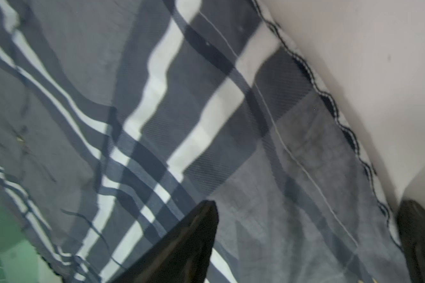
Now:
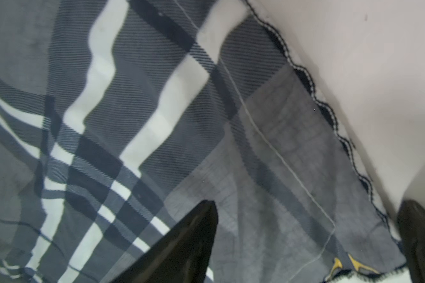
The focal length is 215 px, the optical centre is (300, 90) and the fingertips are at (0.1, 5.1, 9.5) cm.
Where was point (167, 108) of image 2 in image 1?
[207, 122]
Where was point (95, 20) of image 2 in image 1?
[155, 47]
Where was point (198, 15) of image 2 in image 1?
[238, 46]
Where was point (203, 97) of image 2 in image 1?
[238, 115]
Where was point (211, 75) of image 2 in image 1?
[246, 97]
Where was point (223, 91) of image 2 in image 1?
[256, 111]
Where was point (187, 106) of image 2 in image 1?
[225, 122]
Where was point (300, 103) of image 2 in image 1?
[325, 125]
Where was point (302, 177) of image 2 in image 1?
[325, 193]
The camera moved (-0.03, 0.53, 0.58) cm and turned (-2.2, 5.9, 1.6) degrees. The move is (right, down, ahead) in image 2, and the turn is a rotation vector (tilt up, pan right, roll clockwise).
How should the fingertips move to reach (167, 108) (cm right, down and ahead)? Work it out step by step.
Same point in image 1: (207, 122)
Lens distortion: small, but non-square pixels can throw off triangulation
Estimated depth ≈ 10.7 cm
Right of the camera = (x - centre x) · depth / focal length = (167 - 300) · 10.7 / 215 = -6.6 cm
Down from the camera = (y - centre y) · depth / focal length = (108 - 90) · 10.7 / 215 = 0.9 cm
From the fingertips = (right, down, depth) - fingertips = (-6.6, 0.9, 10.7) - (0.1, 5.1, 9.5) = (-6.7, -4.2, 1.2) cm
Between the fingers? no
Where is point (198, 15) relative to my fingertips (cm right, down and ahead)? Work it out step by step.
Same point in image 1: (238, 46)
Lens distortion: small, but non-square pixels can throw off triangulation
Estimated depth ≈ 8.5 cm
Right of the camera ≈ -4.0 cm
Down from the camera ≈ -2.8 cm
From the fingertips = (right, down, depth) - fingertips = (-4.0, -2.8, 8.5) - (0.1, 5.1, 9.5) = (-4.1, -7.9, -1.0) cm
Between the fingers? no
